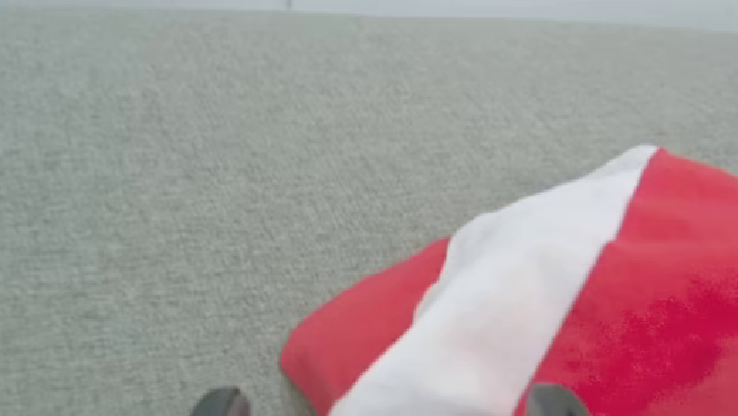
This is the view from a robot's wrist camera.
Q: Between the point at (51, 158) and the point at (193, 0), which is nearer the lens?
[A] the point at (193, 0)
[B] the point at (51, 158)
A: B
Q: Is the point at (505, 355) located more distant from the camera compared to the point at (278, 181)?
[A] Yes
[B] No
A: B
Q: Give me the range from the camera to the point at (3, 310).
[A] 16.0 cm
[B] 33.7 cm
A: A
Q: Distance from camera to the point at (322, 19) minus distance to the point at (311, 217): what is it?
[A] 3.8 cm
[B] 7.6 cm
[C] 10.7 cm
[D] 5.4 cm
A: C
Q: How long would a straight line from the point at (51, 158) to the point at (311, 217) be?
[A] 12.9 cm
[B] 7.5 cm
[C] 4.4 cm
[D] 22.2 cm
A: B
